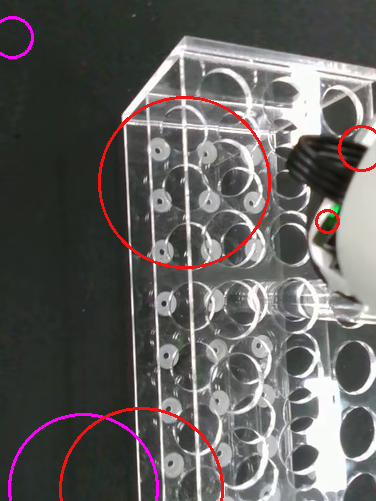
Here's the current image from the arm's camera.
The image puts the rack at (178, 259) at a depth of 8.9 inches.
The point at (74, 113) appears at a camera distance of 8.5 inches.
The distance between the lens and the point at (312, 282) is 7.3 inches.
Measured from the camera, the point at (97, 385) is 8.4 inches away.
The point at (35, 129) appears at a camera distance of 8.3 inches.
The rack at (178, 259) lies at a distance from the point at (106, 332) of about 1.9 inches.
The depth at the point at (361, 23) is 11.3 inches.
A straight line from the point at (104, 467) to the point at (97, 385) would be 1.4 inches long.
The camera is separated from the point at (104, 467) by 8.4 inches.
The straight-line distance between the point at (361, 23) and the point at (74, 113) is 7.3 inches.
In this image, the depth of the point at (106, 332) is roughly 8.5 inches.
